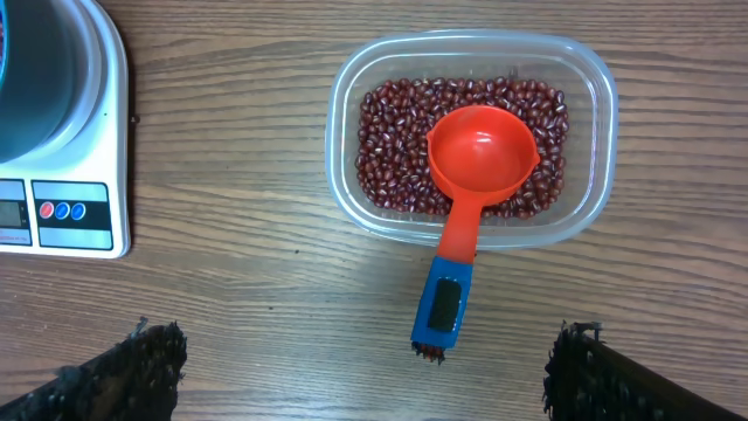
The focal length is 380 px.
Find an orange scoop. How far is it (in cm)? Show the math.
Location: (484, 158)
Endpoints: (429, 154), (500, 201)
Span in pixels = √((500 - 429)² + (201 - 154)²) = 85 px
Actual span ≈ 5.4 cm
Distance from the camera = focal length · actual span / span in pixels = 380 · 5.4 / 85 = 24.1 cm
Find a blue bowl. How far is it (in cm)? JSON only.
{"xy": [37, 77], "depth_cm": 23.2}
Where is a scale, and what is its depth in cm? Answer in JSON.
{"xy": [63, 181], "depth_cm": 29.9}
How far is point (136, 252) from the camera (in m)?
0.32
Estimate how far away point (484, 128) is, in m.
0.25
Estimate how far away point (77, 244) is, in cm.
30.7
